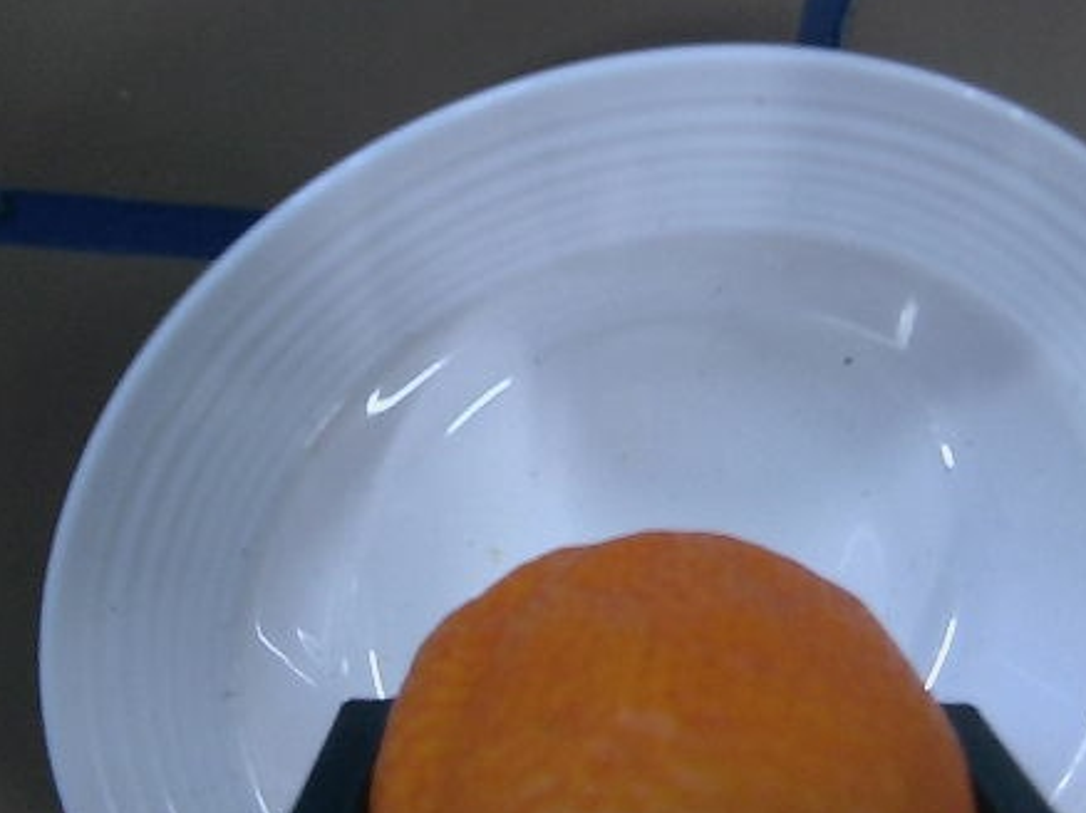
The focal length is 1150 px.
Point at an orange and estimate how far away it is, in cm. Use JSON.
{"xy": [668, 752], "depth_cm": 12.2}
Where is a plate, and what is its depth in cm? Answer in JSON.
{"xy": [816, 306], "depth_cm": 19.5}
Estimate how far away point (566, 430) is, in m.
0.202
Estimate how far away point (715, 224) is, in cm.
18.0
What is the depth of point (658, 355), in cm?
19.8
